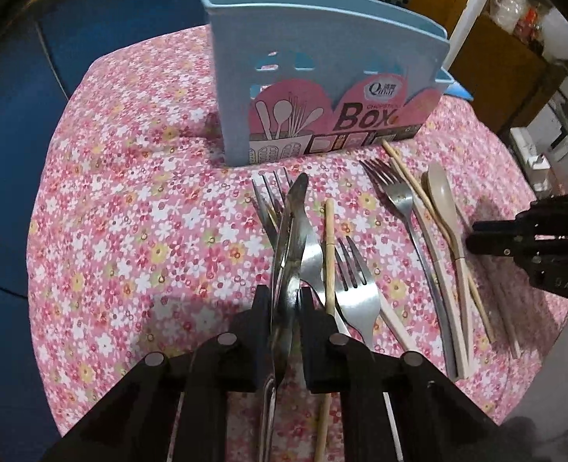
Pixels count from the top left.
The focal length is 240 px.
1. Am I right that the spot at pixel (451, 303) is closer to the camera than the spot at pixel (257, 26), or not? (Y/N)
N
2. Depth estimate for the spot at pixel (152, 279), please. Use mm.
approximately 123 mm
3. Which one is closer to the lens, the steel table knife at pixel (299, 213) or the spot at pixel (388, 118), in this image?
the steel table knife at pixel (299, 213)
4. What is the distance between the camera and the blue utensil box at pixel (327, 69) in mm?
approximately 106 mm
